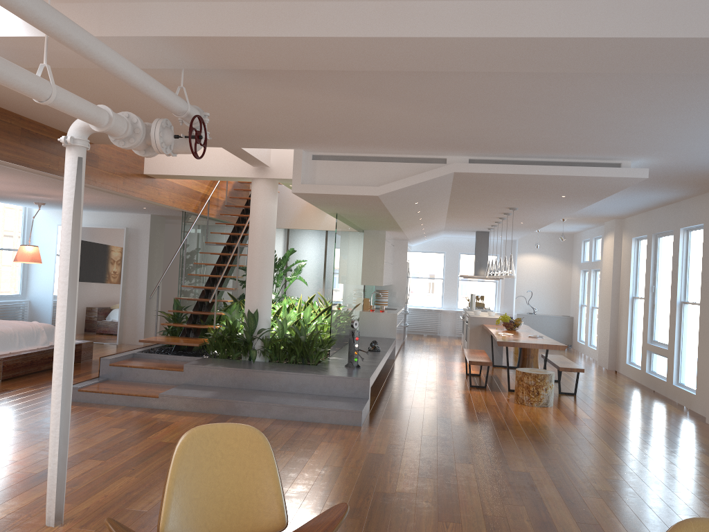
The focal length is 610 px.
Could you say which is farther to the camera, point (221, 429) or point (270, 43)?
point (270, 43)

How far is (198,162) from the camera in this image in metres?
7.52

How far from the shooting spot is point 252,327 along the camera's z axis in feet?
24.0

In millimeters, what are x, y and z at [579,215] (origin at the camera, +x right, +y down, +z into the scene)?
(3916, -887, 10702)

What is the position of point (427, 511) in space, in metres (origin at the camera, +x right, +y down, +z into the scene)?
(0.46, 1.56, 3.90)

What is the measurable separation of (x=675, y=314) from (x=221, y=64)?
7320 millimetres

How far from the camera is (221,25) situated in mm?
3049

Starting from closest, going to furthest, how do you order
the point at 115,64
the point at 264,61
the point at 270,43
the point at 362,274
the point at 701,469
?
the point at 115,64
the point at 270,43
the point at 264,61
the point at 701,469
the point at 362,274

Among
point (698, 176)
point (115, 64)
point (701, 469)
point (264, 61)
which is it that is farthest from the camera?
point (698, 176)

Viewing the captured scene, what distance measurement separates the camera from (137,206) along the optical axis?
31.6 ft

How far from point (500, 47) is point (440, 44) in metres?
0.29

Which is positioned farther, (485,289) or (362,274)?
(485,289)

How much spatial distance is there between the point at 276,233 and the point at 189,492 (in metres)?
9.34

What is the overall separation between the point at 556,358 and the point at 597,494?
4.88m

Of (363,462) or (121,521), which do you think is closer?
(121,521)

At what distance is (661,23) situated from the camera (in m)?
2.78

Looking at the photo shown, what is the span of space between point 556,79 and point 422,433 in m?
3.51

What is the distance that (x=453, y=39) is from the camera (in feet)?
9.59

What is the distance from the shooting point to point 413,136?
5374 mm

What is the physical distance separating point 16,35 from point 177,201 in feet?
18.0

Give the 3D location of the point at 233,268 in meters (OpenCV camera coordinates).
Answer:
(-1.84, 0.04, 9.33)

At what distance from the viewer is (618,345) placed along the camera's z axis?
1085cm

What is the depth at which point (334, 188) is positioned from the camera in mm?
6151
